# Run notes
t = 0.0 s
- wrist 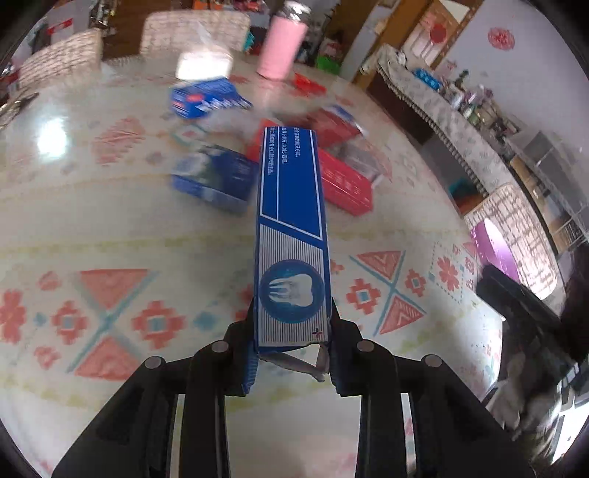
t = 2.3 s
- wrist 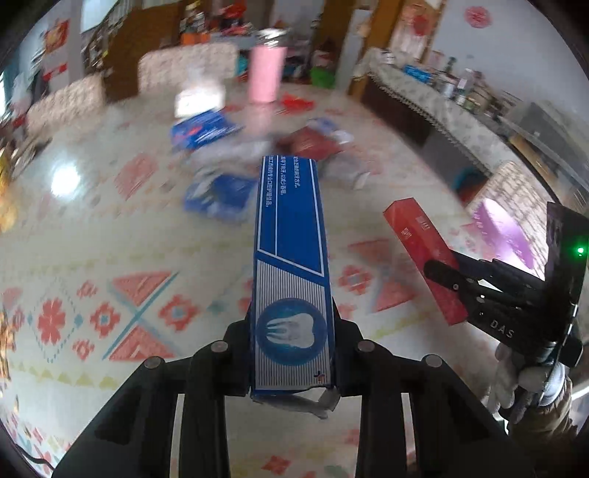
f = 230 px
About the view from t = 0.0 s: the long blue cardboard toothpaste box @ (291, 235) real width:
3.2 centimetres
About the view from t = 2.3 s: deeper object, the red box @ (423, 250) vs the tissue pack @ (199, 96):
the tissue pack
